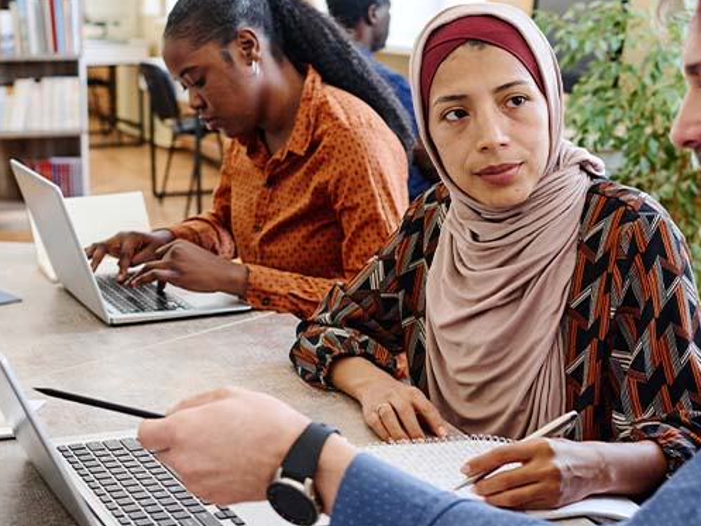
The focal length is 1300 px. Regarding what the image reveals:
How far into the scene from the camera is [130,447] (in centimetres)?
152

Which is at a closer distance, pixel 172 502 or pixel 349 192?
pixel 172 502

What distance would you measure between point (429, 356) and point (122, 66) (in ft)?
34.4

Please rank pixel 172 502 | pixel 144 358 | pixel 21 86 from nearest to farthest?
1. pixel 172 502
2. pixel 144 358
3. pixel 21 86

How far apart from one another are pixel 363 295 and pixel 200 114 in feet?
2.63

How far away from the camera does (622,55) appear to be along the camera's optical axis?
13.8 feet

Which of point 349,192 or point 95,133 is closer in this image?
point 349,192

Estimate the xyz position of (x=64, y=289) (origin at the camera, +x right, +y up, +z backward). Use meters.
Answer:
(-0.55, -0.05, -2.50)

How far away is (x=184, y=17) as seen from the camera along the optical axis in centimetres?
252

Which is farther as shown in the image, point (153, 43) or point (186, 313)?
point (153, 43)

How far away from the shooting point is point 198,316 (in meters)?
2.28

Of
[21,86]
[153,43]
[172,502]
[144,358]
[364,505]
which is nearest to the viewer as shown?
[364,505]

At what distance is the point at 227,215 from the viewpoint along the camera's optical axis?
2943 millimetres

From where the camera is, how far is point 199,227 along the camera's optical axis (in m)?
2.87

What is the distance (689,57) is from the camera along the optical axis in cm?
109

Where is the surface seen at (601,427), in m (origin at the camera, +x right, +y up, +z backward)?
(0.33, -0.22, -1.72)

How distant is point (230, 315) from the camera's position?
2305mm

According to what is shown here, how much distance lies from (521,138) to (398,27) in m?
5.31

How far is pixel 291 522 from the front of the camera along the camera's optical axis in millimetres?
1158

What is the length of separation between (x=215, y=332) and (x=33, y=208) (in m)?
0.57

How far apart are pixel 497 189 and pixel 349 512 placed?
77cm

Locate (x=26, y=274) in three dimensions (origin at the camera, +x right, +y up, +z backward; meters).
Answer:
(-0.66, -0.02, -2.65)

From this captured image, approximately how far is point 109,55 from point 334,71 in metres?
7.54
